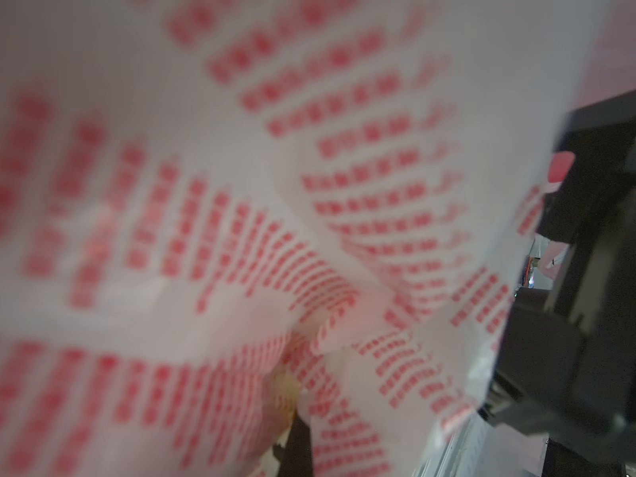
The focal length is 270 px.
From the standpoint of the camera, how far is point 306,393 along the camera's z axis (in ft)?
0.273

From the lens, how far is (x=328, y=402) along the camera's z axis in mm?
79

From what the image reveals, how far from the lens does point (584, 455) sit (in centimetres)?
6.6

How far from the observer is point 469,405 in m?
0.075

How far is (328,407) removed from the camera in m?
0.078

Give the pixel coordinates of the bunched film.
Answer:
(206, 206)
